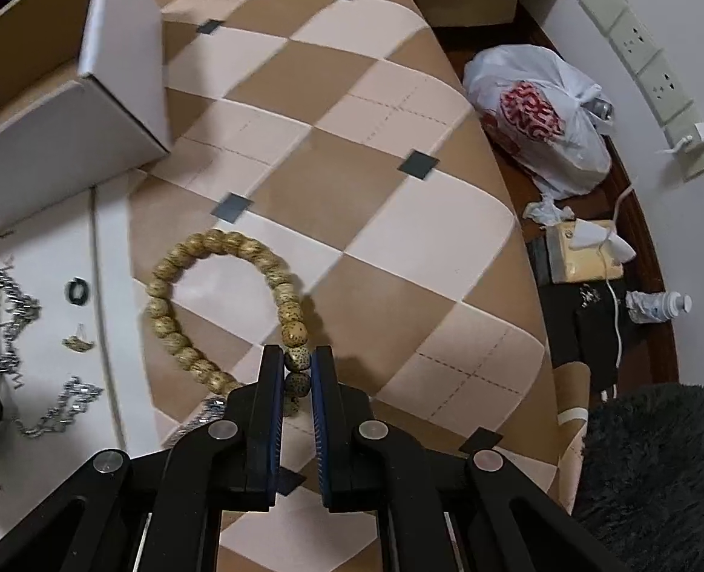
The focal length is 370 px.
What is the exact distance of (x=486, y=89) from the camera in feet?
1.74

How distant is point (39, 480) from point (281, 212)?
0.21 metres

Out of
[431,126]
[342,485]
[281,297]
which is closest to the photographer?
[342,485]

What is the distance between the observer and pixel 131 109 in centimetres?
11.9

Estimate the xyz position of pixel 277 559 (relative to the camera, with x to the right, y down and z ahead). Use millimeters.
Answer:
(-28, 128, 137)

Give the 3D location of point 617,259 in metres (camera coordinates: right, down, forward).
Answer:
(0.445, -0.034, 0.505)

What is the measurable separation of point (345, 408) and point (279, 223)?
91 millimetres

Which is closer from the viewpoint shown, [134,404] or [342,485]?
[342,485]

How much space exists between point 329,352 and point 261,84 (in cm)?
13.4

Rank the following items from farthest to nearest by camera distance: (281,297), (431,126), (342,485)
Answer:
(431,126)
(281,297)
(342,485)

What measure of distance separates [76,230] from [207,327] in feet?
0.31

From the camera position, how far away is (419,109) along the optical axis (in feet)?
0.52

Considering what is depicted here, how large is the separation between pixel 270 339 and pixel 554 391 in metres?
0.13

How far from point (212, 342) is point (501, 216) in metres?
0.14

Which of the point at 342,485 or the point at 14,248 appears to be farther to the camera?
the point at 14,248

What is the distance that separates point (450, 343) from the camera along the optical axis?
0.15 meters

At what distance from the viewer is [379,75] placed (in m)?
0.16

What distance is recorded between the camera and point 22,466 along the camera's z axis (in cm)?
13.7

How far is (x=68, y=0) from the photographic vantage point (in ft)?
0.40

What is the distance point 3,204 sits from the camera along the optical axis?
0.13 metres

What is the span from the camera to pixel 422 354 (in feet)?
0.48

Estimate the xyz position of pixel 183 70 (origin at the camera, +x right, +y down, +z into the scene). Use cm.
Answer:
(-8.9, -11.8, 16.4)

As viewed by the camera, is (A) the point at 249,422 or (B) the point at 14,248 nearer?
(A) the point at 249,422
